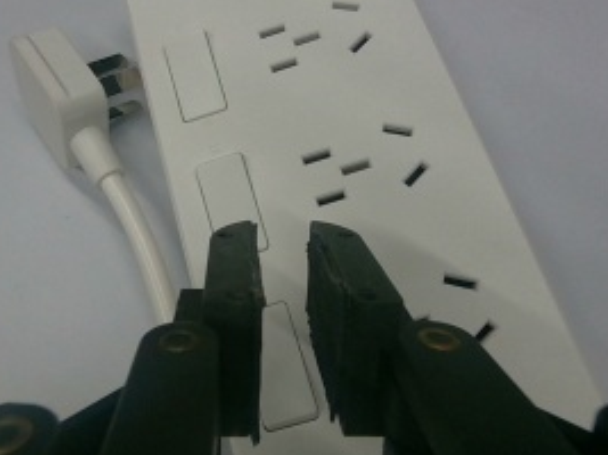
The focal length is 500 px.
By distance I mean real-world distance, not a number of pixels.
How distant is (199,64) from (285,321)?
0.268 feet

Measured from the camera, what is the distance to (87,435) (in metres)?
0.061

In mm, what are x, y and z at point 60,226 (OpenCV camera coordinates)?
(-84, 0, 161)

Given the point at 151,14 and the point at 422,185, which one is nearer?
the point at 422,185

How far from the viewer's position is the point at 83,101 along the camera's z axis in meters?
0.139

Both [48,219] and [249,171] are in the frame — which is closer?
[249,171]

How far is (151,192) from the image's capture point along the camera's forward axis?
0.535 feet

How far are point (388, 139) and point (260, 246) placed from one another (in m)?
0.045

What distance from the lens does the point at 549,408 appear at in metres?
0.111

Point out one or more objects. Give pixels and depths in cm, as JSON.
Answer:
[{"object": "white power strip", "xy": [395, 189], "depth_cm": 13.5}]

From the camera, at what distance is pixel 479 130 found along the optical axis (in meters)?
0.166

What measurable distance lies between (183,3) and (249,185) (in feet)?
0.224

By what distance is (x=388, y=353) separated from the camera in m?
0.076

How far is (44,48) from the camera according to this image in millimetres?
142

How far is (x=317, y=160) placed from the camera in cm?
13.8

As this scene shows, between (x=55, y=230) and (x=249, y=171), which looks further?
(x=55, y=230)

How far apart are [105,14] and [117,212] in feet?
0.306

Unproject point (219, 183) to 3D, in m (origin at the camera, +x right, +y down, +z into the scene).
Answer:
(-0.024, -0.012, 0.136)
